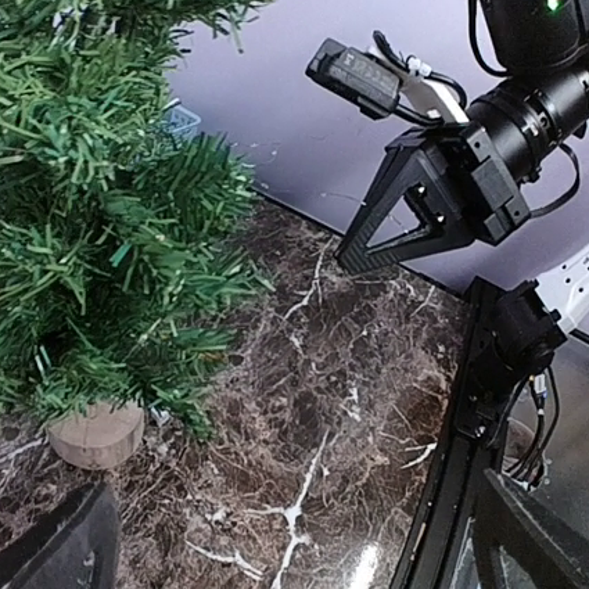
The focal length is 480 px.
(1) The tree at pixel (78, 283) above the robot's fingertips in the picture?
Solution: Yep
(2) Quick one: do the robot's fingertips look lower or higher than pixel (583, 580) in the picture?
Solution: Higher
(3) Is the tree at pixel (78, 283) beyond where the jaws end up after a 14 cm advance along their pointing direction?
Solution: Nope
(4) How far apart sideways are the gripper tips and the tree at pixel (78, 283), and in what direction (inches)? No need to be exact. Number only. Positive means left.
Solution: 3
